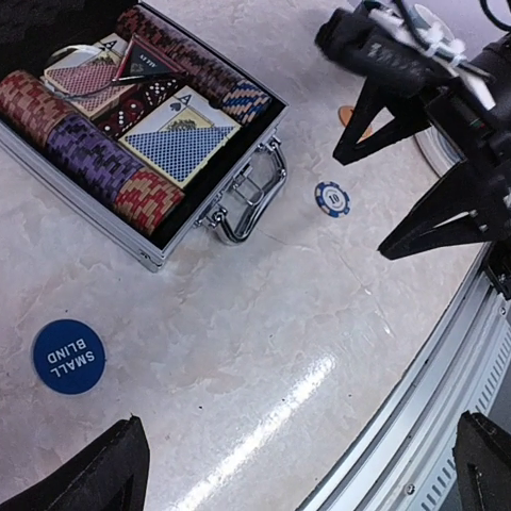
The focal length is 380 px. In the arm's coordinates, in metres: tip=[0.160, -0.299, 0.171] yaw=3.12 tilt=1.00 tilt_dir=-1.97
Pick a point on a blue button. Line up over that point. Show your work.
Blue button: pixel (67, 348)
Going straight down, the gripper lands at: (177, 427)
Gap right in the image ≈ -0.078 m
Gap up in the image ≈ 0.043 m
Image right, in the arm's axes = (cos(yaw), sin(yaw)) = (cos(3.12), sin(3.12)) = (-1.000, 0.022)
Image up, in the arm's axes = (-sin(yaw), cos(yaw)) = (-0.022, -1.000)
Move = gap right × image right + gap up × image up = -0.078 × (-1.000, 0.022) + 0.043 × (-0.022, -1.000) = (0.077, -0.045) m
Target = tip + move = (0.160, -0.299) + (0.077, -0.045) = (0.237, -0.344) m
Distance to move = √(0.077² + (-0.045)²) = 0.089 m
Lined up before the move (within 0.02 m)? 0.089 ≥ 0.02, so no
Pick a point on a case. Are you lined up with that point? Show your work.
Case: pixel (6, 36)
Going straight down, the gripper lands at: (177, 427)
Gap right in the image ≈ -0.193 m
Gap up in the image ≈ 0.247 m
Image right, in the arm's axes = (cos(yaw), sin(yaw)) = (cos(3.12), sin(3.12)) = (-1.000, 0.022)
Image up, in the arm's axes = (-sin(yaw), cos(yaw)) = (-0.022, -1.000)
Move = gap right × image right + gap up × image up = -0.193 × (-1.000, 0.022) + 0.247 × (-0.022, -1.000) = (0.188, -0.251) m
Target = tip + move = (0.160, -0.299) + (0.188, -0.251) = (0.348, -0.550) m
Distance to move = √(0.188² + (-0.251)²) = 0.314 m
Lined up (within 0.02 m)? 0.314 ≥ 0.02, so no
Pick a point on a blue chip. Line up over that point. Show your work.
Blue chip: pixel (332, 199)
Going straight down, the gripper lands at: (177, 427)
Gap right in the image ≈ 0.132 m
Gap up in the image ≈ 0.212 m
Image right, in the arm's axes = (cos(yaw), sin(yaw)) = (cos(3.12), sin(3.12)) = (-1.000, 0.022)
Image up, in the arm's axes = (-sin(yaw), cos(yaw)) = (-0.022, -1.000)
Move = gap right × image right + gap up × image up = 0.132 × (-1.000, 0.022) + 0.212 × (-0.022, -1.000) = (-0.137, -0.209) m
Target = tip + move = (0.160, -0.299) + (-0.137, -0.209) = (0.023, -0.508) m
Distance to move = √((-0.137)² + (-0.209)²) = 0.250 m
Lined up before the move (within 0.02 m)? 0.250 ≥ 0.02, so no
